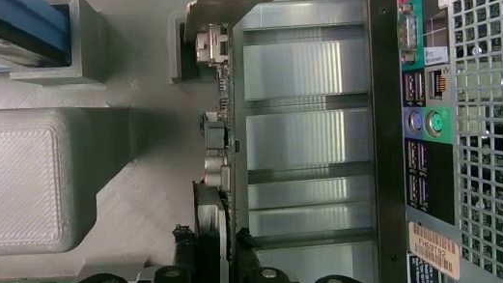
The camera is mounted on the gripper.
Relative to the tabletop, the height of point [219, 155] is 6.8 centimeters.
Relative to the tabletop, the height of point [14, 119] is 14.2 centimeters.
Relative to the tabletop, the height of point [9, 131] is 14.2 centimeters.
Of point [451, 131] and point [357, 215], point [357, 215] is lower.
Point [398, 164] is 1.8 centimeters above the tabletop.
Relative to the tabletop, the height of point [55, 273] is 0.0 centimeters.
